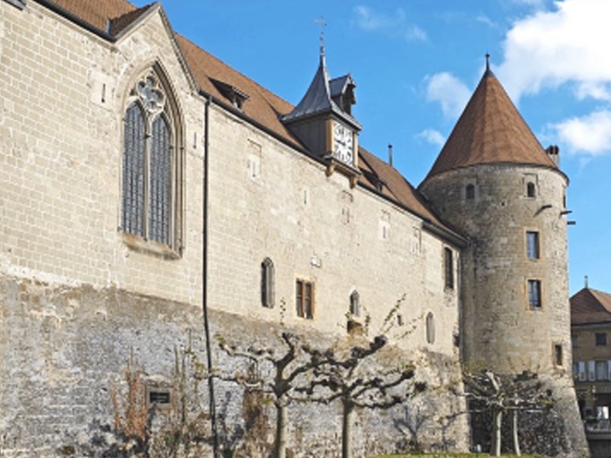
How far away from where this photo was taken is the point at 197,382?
67.4ft

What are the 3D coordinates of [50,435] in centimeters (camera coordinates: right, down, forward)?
(-461, 373, 1619)

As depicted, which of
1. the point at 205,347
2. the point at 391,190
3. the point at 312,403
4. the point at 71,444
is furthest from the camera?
the point at 391,190

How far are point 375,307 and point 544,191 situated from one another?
11.4 m

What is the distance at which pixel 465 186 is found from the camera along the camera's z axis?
3807 centimetres

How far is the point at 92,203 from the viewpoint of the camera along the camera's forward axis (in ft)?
60.5

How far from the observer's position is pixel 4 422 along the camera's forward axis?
50.2ft

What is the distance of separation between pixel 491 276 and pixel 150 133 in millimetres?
20037

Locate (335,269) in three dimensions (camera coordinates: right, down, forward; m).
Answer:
(0.94, 1.26, 28.06)

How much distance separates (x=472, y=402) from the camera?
36193 millimetres

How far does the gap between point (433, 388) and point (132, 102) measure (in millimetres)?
16756

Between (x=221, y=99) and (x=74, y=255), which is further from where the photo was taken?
(x=221, y=99)

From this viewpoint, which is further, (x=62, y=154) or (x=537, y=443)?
(x=537, y=443)

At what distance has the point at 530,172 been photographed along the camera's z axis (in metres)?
37.5

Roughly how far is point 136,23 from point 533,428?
77.7 ft

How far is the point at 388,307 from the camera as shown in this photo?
31363 millimetres

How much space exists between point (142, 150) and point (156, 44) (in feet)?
8.51

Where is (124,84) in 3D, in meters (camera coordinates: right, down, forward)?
(-4.00, -3.20, 19.88)

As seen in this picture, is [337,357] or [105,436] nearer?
[105,436]

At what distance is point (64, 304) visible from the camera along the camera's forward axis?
56.4ft

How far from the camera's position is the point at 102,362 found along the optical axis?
1778 cm

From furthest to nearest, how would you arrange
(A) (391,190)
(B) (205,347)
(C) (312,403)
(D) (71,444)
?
(A) (391,190), (C) (312,403), (B) (205,347), (D) (71,444)

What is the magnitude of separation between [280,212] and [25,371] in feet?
35.3
